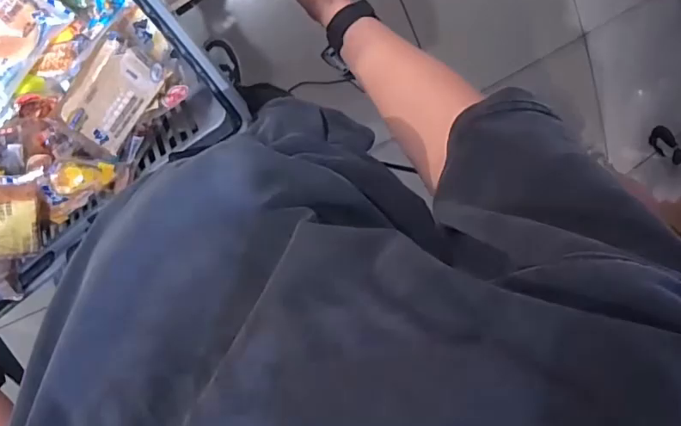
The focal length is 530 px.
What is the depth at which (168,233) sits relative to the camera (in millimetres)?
335

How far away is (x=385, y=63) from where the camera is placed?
46.8 centimetres

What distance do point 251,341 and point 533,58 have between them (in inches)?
60.09

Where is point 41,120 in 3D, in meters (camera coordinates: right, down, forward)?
(-0.326, -0.099, 0.509)

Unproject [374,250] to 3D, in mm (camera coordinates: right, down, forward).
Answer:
(20, 22, 311)

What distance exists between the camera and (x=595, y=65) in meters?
1.733

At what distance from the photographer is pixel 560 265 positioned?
0.674ft

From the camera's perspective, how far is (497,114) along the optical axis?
0.341 m

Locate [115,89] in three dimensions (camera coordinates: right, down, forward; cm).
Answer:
(-23.6, -13.1, 51.3)

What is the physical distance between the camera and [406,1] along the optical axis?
1371 millimetres

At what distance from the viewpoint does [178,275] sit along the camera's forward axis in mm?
312

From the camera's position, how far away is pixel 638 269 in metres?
0.182

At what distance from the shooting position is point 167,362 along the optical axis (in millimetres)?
271
